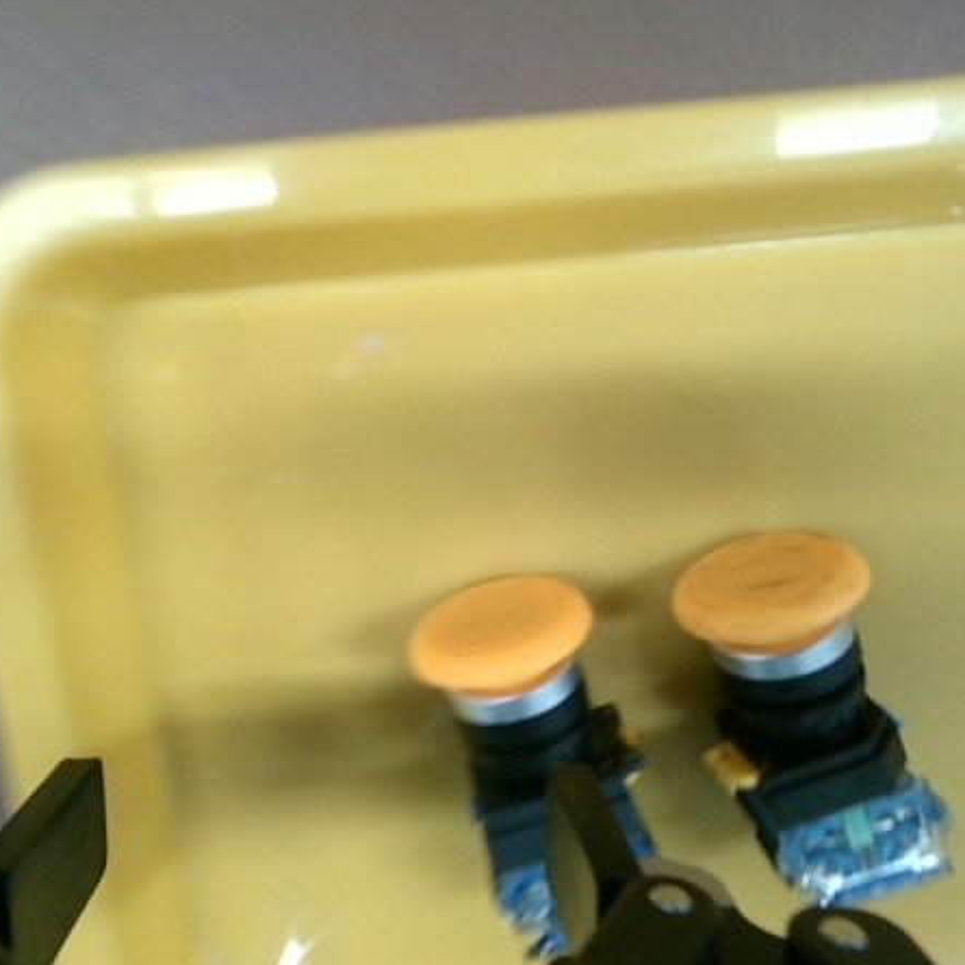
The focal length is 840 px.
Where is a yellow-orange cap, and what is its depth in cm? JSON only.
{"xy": [506, 634], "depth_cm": 18.0}
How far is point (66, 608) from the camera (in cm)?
17.8
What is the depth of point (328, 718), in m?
0.206
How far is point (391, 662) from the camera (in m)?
0.203
